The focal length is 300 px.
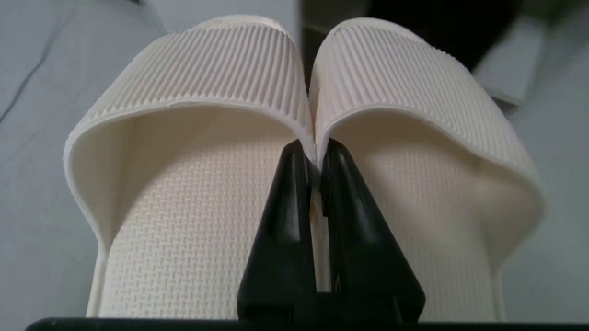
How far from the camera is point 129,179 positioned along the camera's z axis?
0.652ft

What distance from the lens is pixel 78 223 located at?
756mm
